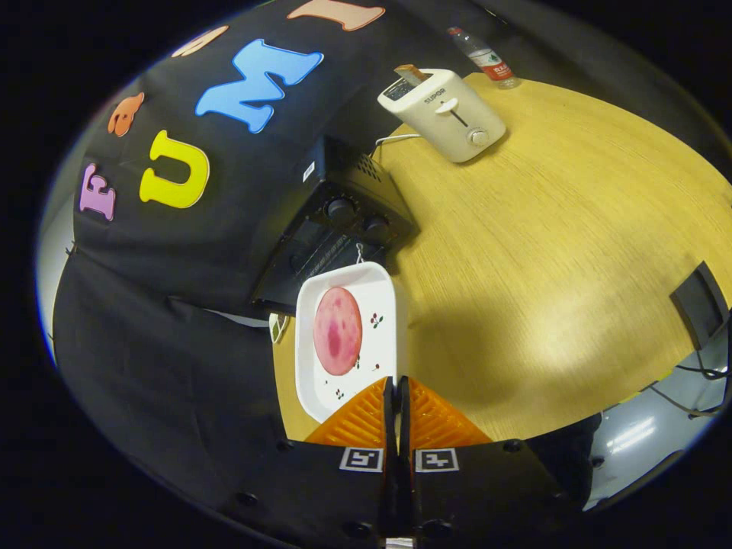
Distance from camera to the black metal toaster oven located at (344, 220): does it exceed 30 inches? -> nope
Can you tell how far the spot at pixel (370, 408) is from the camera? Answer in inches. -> 4.1 inches
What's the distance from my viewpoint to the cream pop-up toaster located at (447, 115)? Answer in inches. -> 9.7 inches
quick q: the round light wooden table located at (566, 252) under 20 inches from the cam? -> yep
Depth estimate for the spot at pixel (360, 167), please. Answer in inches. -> 14.3 inches
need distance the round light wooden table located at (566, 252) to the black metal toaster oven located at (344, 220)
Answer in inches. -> 10.4 inches
